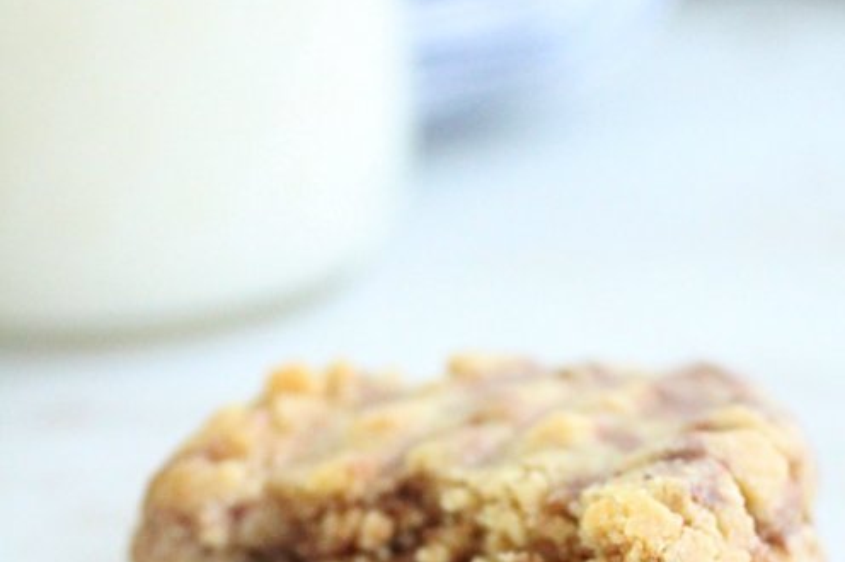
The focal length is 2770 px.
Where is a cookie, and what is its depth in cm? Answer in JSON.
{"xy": [506, 530], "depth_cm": 23.2}
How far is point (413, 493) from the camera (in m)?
0.238
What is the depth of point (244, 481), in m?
0.242
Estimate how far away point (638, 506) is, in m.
0.222
